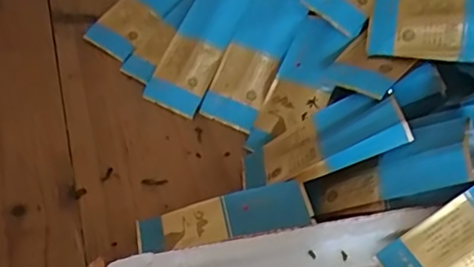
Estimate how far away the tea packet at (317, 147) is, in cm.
42.4
